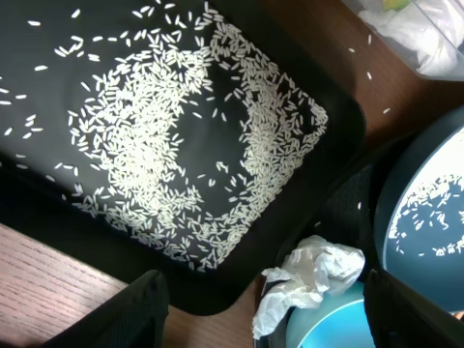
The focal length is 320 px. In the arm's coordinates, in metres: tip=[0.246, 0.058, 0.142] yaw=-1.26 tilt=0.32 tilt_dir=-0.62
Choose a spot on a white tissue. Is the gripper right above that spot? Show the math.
White tissue: at (324, 265)
Going straight down, the gripper lands at: (214, 169)
Gap right in the image ≈ 0.078 m
Gap up in the image ≈ -0.072 m
Image right, in the arm's axes = (cos(yaw), sin(yaw)) = (cos(-1.26), sin(-1.26)) = (0.306, -0.952)
Image up, in the arm's axes = (-sin(yaw), cos(yaw)) = (0.952, 0.306)
Move = gap right × image right + gap up × image up = 0.078 × (0.306, -0.952) + (-0.072) × (0.952, 0.306) = (-0.045, -0.096) m
New position = tip + move = (0.246, 0.058) + (-0.045, -0.096) = (0.201, -0.038) m
Length of the move = √((-0.045)² + (-0.096)²) = 0.106 m
Lined up (within 0.02 m)? 0.106 ≥ 0.02, so no
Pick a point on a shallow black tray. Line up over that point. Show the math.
Shallow black tray: at (12, 196)
Going straight down, the gripper lands at: (214, 169)
Gap right in the image ≈ -0.127 m
Gap up in the image ≈ -0.007 m
Image right, in the arm's axes = (cos(yaw), sin(yaw)) = (cos(-1.26), sin(-1.26)) = (0.306, -0.952)
Image up, in the arm's axes = (-sin(yaw), cos(yaw)) = (0.952, 0.306)
Move = gap right × image right + gap up × image up = -0.127 × (0.306, -0.952) + (-0.007) × (0.952, 0.306) = (-0.046, 0.119) m
New position = tip + move = (0.246, 0.058) + (-0.046, 0.119) = (0.200, 0.177) m
Length of the move = √((-0.046)² + 0.119²) = 0.128 m
Lined up before the move (within 0.02 m)? 0.128 ≥ 0.02, so no
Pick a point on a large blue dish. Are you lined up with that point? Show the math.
Large blue dish: at (463, 279)
Going straight down, the gripper lands at: (214, 169)
Gap right in the image ≈ 0.232 m
Gap up in the image ≈ -0.117 m
Image right, in the arm's axes = (cos(yaw), sin(yaw)) = (cos(-1.26), sin(-1.26)) = (0.306, -0.952)
Image up, in the arm's axes = (-sin(yaw), cos(yaw)) = (0.952, 0.306)
Move = gap right × image right + gap up × image up = 0.232 × (0.306, -0.952) + (-0.117) × (0.952, 0.306) = (-0.040, -0.257) m
New position = tip + move = (0.246, 0.058) + (-0.040, -0.257) = (0.206, -0.199) m
Length of the move = √((-0.040)² + (-0.257)²) = 0.260 m
Lined up (within 0.02 m)? 0.260 ≥ 0.02, so no
